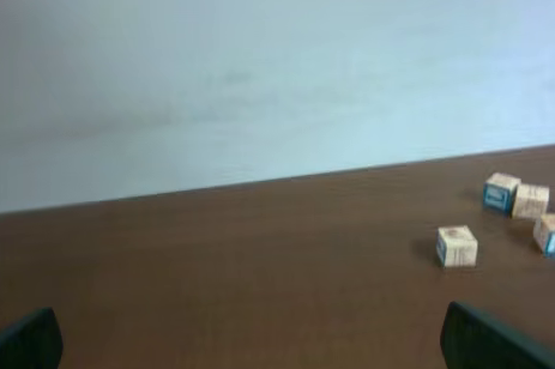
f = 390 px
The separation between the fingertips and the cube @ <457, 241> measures 371 mm.
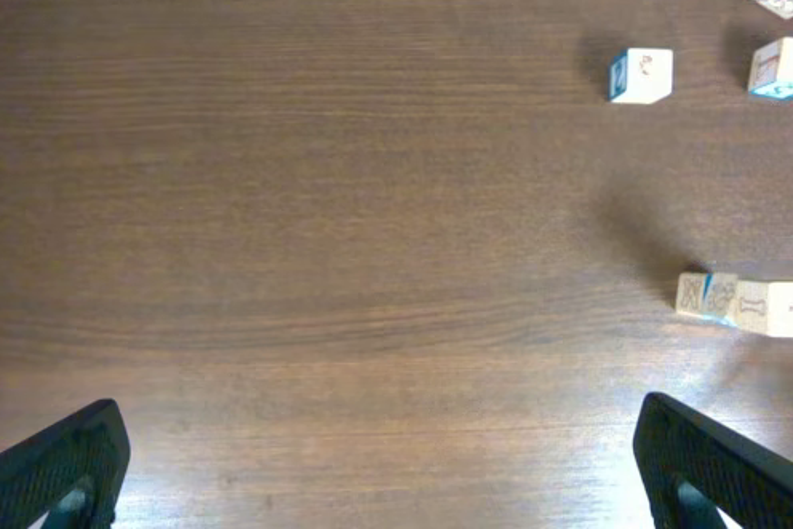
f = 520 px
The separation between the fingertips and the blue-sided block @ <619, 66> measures 357 mm.
